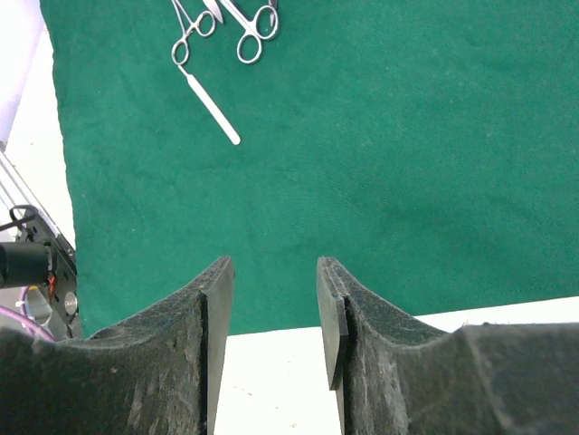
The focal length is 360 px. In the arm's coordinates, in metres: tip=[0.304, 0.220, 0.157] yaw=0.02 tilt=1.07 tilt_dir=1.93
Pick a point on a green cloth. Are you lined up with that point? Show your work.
Green cloth: pixel (409, 129)
Spot straight below the gripper: (375, 257)
Gap right in the image ≈ 0.030 m
Gap up in the image ≈ 0.092 m
Image right, in the arm's axes = (cos(yaw), sin(yaw)) = (cos(0.02), sin(0.02)) = (1.000, 0.020)
Image up, in the arm's axes = (-sin(yaw), cos(yaw)) = (-0.020, 1.000)
Move = gap right * image right + gap up * image up = 0.030 * (1.000, 0.020) + 0.092 * (-0.020, 1.000) = (0.028, 0.093) m
Target = tip + move = (0.304, 0.220) + (0.028, 0.093) = (0.332, 0.313) m
Distance to move = sqrt(0.028^2 + 0.093^2) = 0.097 m
Lined up (within 0.02 m)? 0.097 >= 0.02, so no
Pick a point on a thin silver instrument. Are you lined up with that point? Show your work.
Thin silver instrument: pixel (250, 24)
Spot straight below the gripper: (375, 257)
Gap right in the image ≈ -0.110 m
Gap up in the image ≈ 0.218 m
Image right, in the arm's axes = (cos(yaw), sin(yaw)) = (cos(0.02), sin(0.02)) = (1.000, 0.020)
Image up, in the arm's axes = (-sin(yaw), cos(yaw)) = (-0.020, 1.000)
Move = gap right * image right + gap up * image up = -0.110 * (1.000, 0.020) + 0.218 * (-0.020, 1.000) = (-0.114, 0.216) m
Target = tip + move = (0.304, 0.220) + (-0.114, 0.216) = (0.190, 0.436) m
Distance to move = sqrt((-0.114)^2 + 0.216^2) = 0.244 m
Lined up (within 0.02 m)? 0.244 >= 0.02, so no
